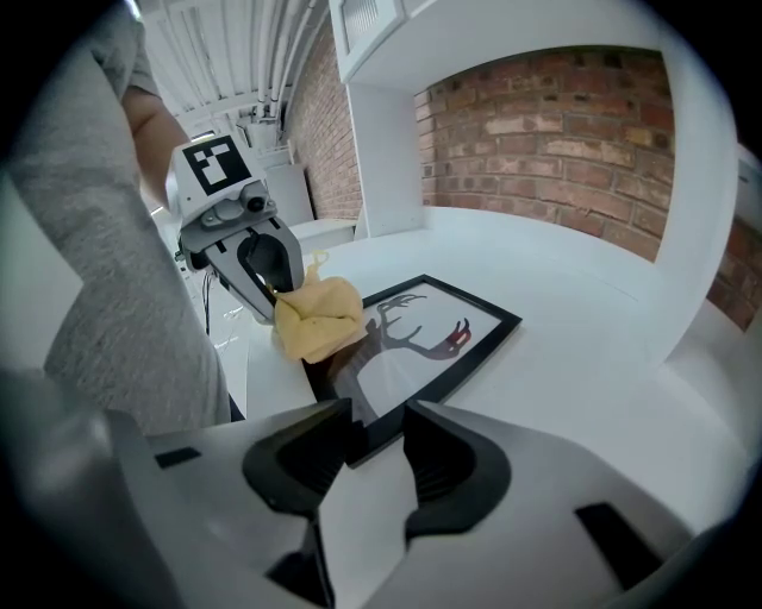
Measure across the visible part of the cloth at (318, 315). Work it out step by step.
Physical size ≈ 9.1 cm
Edges: (283, 350), (351, 284)
Size in the image = √((351 - 283)² + (350 - 284)²) = 95 px
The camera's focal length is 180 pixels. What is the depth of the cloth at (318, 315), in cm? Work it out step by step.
Distance = focal length × physical size / size in the image = 180 × 9.1 / 95 = 17.2 cm
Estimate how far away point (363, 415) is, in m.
0.119
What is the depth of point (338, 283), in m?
0.176
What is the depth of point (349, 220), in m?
1.278
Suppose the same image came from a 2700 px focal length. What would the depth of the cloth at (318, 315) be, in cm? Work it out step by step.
Distance = focal length × physical size / size in the image = 2700 × 9.1 / 95 = 258.6 cm
